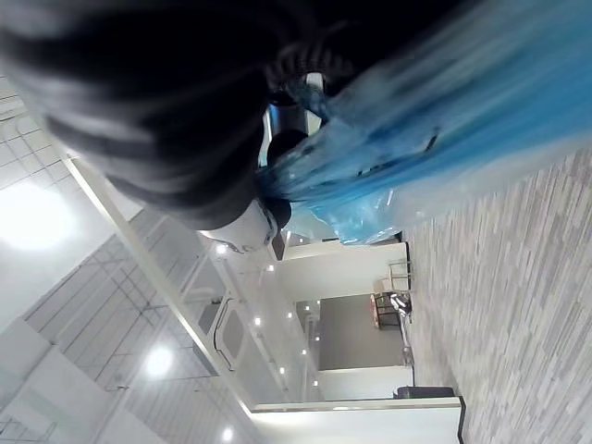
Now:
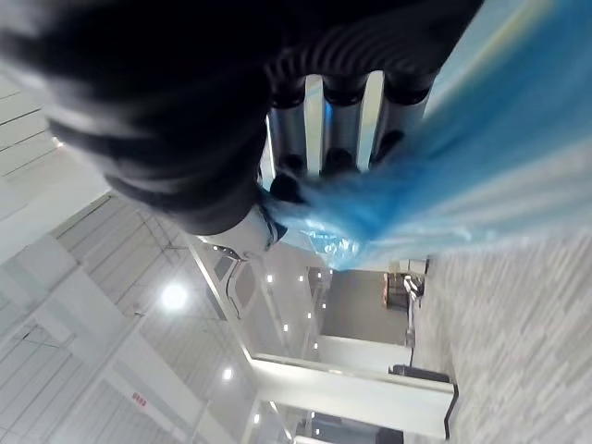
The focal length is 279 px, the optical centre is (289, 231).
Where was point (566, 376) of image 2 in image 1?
[558, 369]
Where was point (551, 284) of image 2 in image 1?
[523, 283]
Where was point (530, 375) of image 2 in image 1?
[526, 374]
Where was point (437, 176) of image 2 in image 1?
moved
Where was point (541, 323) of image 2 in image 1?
[523, 321]
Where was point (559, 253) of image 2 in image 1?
[522, 254]
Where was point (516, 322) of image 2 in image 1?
[501, 324]
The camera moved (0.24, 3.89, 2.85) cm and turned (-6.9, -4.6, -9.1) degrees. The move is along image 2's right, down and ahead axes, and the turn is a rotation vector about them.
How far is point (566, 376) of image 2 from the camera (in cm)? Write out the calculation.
In image 1: (558, 369)
Lens distortion: too large to triangulate
Estimated depth ≈ 119.6 cm
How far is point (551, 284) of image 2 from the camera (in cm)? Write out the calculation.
In image 1: (523, 283)
Lens distortion: small
With the camera's turn undone = (523, 283) rotated by (6.9, 4.6, 9.1) degrees = (548, 291)
Shift in y = 291 - 284 = 7 px, too small to triangulate
Estimated depth ≈ 132.1 cm
